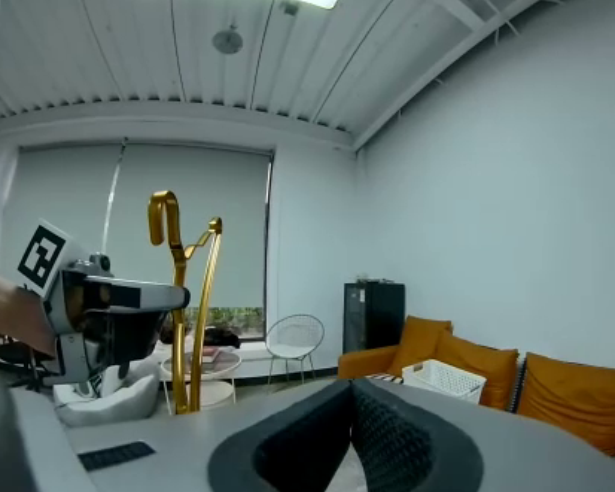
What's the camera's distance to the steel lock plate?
I don't see the steel lock plate anywhere in the frame.

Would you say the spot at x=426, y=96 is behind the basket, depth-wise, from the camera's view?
yes

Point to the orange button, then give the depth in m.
I don't see any orange button in this image.

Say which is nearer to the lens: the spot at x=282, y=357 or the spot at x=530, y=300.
It looks like the spot at x=530, y=300 is nearer.

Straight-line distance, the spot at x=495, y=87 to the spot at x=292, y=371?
Around 2.97 metres, point to point.

